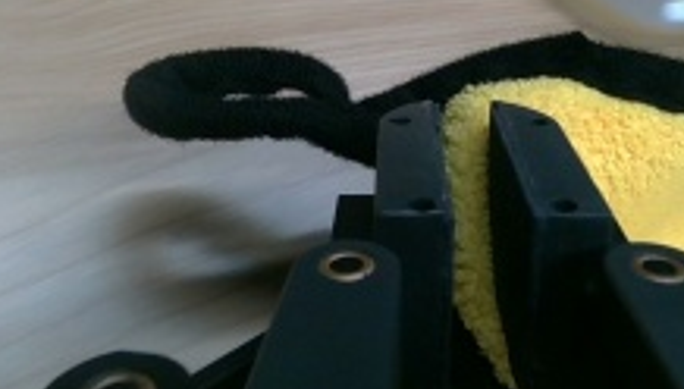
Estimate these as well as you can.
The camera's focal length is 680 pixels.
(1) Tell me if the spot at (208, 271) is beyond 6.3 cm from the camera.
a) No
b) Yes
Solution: b
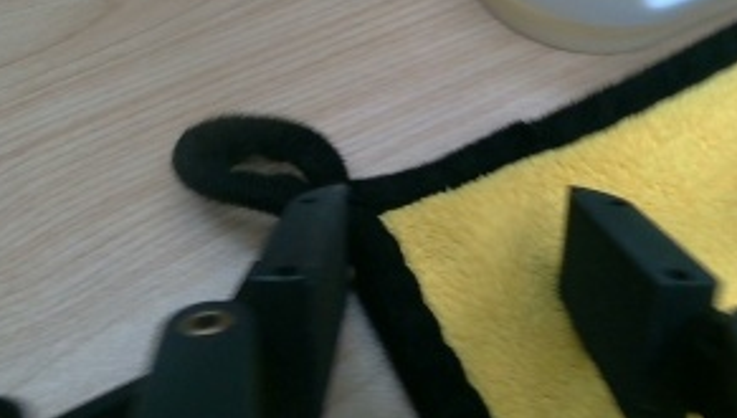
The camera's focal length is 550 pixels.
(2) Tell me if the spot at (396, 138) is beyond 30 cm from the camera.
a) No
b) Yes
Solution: a
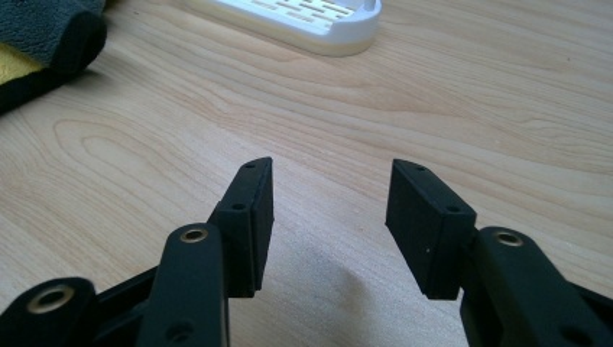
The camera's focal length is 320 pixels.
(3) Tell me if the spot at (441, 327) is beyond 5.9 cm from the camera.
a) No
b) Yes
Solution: b
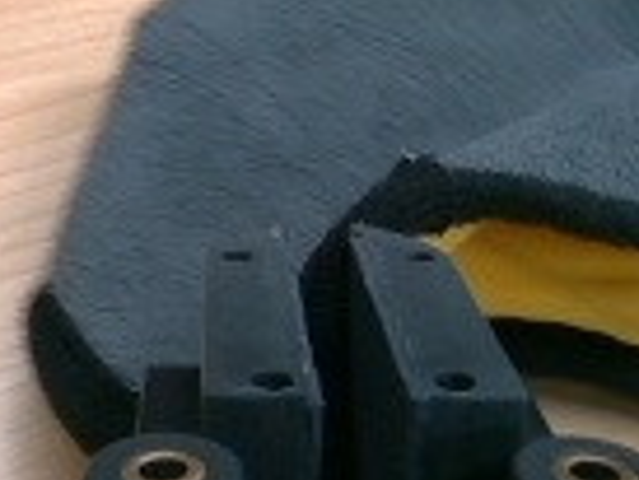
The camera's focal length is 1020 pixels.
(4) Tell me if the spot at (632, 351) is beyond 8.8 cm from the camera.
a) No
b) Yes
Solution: b
